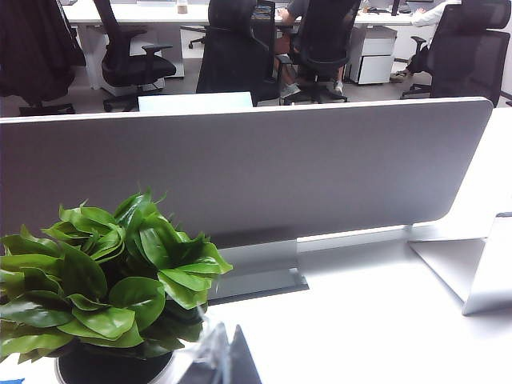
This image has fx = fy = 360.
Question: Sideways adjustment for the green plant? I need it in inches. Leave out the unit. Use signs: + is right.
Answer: -5

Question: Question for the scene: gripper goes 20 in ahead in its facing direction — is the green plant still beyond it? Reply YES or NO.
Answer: NO

